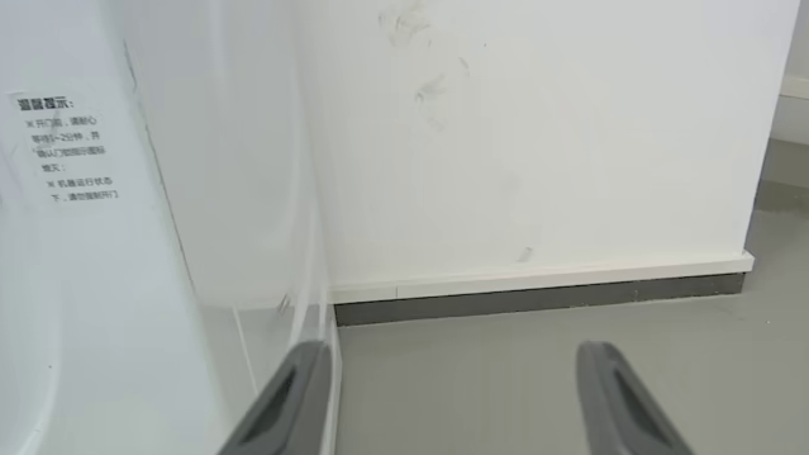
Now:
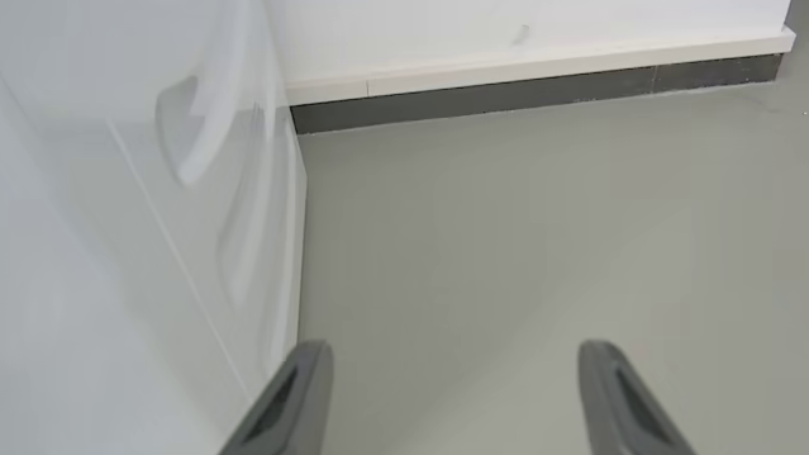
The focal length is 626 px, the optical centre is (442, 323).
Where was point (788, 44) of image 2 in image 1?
[748, 265]
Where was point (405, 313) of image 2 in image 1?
out of view
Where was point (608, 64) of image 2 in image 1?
[598, 277]
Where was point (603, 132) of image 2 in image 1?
[596, 332]
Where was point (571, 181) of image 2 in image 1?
[569, 373]
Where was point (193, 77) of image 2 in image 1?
[282, 300]
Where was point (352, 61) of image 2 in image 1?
[387, 270]
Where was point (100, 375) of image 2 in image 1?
out of view
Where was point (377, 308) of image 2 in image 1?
out of view
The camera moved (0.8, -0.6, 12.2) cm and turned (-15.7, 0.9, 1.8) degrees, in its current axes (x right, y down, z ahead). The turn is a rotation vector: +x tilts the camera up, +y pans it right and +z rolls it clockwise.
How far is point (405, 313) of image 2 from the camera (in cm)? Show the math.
In image 1: out of view, so can't triangulate
Estimated depth ≈ 65.9 cm
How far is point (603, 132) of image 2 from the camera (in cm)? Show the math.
In image 1: (596, 332)
Lens distortion: small
Corrected for the turn = (596, 332) rotated by (15.7, -0.9, -1.8) degrees = (588, 152)
Shift in y = 152 − 132 = 20 px
Pixels from centre = 152 − 323 = -171 px
Depth = (focal length × move down − pixels from centre × move ahead) ÷ shift = (626 × (-0.6) − (-171) × 12.2) ÷ 20 = (-375.6 − (-2086.2)) ÷ 20 = 1710.6 ÷ 20 = 85.5 cm
